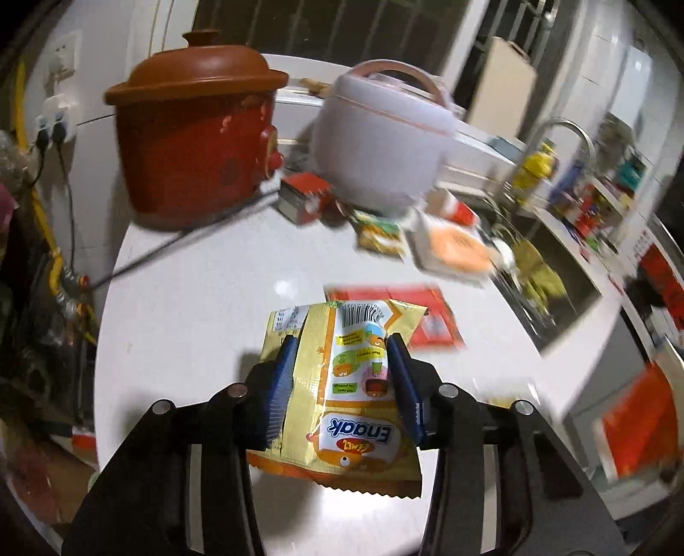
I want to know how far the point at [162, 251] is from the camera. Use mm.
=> 245 mm.
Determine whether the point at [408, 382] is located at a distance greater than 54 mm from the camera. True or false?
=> True.
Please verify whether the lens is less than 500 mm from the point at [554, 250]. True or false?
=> False.
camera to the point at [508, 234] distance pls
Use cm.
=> 60.6 cm.
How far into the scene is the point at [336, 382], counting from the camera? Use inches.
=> 4.0 in.
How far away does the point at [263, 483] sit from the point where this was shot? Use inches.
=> 5.4 in.
